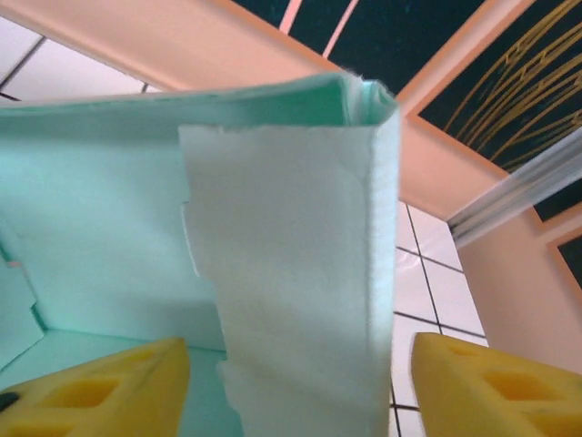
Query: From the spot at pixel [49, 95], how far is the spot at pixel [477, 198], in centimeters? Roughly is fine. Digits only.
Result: 61
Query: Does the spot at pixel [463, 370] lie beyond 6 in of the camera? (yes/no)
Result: No
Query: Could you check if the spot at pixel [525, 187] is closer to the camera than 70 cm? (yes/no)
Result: Yes
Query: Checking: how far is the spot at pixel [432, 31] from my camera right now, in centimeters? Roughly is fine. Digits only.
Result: 39
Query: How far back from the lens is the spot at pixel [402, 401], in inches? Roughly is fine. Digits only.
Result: 14
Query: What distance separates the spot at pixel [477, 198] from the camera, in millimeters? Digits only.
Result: 601
